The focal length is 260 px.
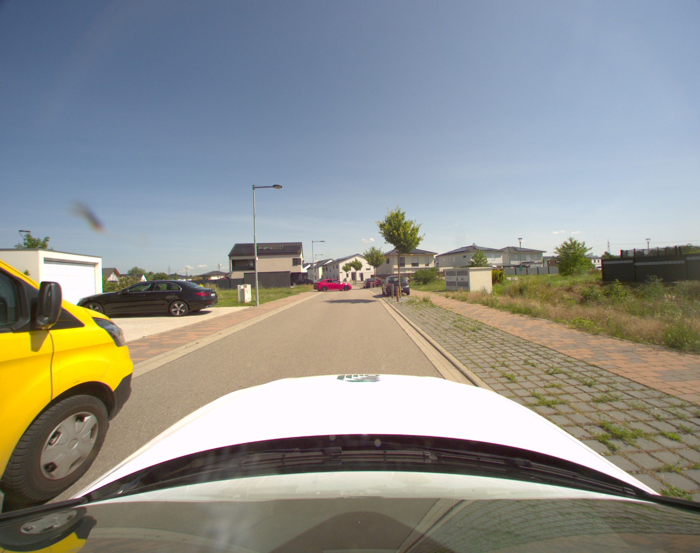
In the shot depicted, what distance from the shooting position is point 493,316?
8.35 meters

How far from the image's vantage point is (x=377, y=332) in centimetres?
700

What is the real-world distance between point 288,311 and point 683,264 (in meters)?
25.1

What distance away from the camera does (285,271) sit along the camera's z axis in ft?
161

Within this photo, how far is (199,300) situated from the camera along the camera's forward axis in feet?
34.6

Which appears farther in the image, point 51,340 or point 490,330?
point 490,330

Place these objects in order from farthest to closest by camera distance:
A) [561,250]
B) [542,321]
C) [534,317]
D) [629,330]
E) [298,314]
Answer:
[561,250] → [298,314] → [534,317] → [542,321] → [629,330]

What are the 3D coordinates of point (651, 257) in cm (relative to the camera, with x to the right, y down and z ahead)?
(2099, -121, 1853)

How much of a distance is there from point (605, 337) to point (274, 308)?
38.6ft

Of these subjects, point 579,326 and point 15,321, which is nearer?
point 15,321

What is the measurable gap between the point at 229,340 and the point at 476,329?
6201mm

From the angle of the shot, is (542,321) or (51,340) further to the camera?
(542,321)

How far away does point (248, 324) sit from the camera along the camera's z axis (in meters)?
8.63

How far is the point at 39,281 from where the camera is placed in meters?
1.84

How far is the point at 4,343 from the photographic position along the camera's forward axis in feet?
5.18

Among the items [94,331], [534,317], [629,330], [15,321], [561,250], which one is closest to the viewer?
[15,321]

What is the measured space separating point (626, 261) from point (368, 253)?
79.8 ft

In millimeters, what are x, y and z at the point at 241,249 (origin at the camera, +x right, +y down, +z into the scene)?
(-22634, -5045, 52241)

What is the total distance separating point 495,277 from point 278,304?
19.2m

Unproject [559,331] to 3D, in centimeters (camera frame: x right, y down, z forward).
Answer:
(464, 126, 593)

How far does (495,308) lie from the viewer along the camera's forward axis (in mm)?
9713

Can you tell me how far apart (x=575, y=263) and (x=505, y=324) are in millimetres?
29420

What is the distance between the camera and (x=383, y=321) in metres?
8.76
